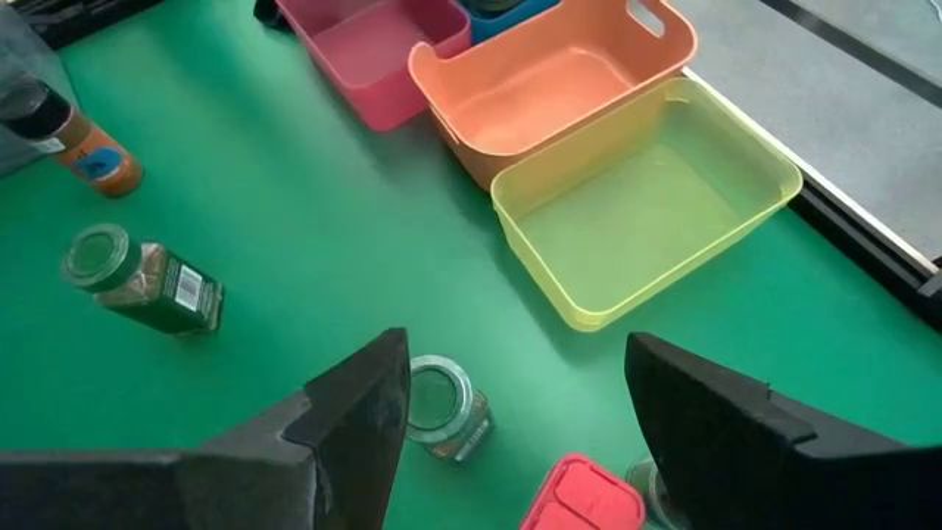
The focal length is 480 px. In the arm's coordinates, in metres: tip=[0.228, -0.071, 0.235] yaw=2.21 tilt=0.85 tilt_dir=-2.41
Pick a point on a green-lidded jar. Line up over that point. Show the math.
Green-lidded jar: pixel (142, 281)
Spot straight below the gripper: (531, 465)
Offset right in the image ≈ -0.247 m
Offset up in the image ≈ 0.103 m
Image right, in the arm's axes = (cos(yaw), sin(yaw)) = (cos(2.21), sin(2.21)) = (-0.597, 0.803)
Image up, in the arm's axes = (-sin(yaw), cos(yaw)) = (-0.803, -0.597)
Move = offset right × image right + offset up × image up = -0.247 × (-0.597, 0.803) + 0.103 × (-0.803, -0.597) = (0.065, -0.260) m
Goal = tip + move = (0.228, -0.071) + (0.065, -0.260) = (0.293, -0.331) m
Distance to move = √(0.065² + (-0.260)²) = 0.268 m
Lined up before moving (within 0.02 m)? 0.268 ≥ 0.02, so no
